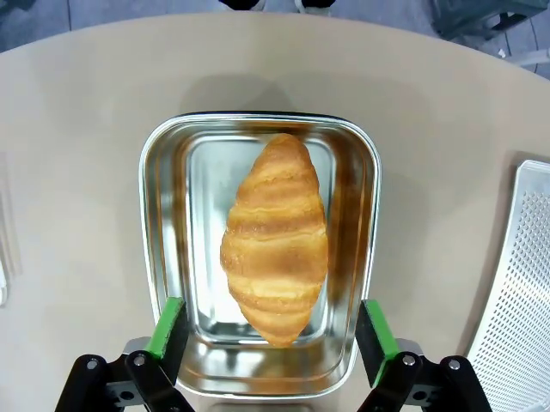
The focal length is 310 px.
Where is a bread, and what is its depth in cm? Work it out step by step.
Pixel: (273, 255)
Edge pixels: (223, 240), (326, 240)
Span in pixels = 326 - 223 = 103 px
Physical span ≈ 6.2 cm
Distance from the camera = focal length × physical span / span in pixels = 310 × 6.2 / 103 = 18.7 cm
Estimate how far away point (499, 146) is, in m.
0.206
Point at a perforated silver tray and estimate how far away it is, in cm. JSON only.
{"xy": [509, 355], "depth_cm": 26.9}
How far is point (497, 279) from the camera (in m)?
0.236
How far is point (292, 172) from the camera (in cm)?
17.2
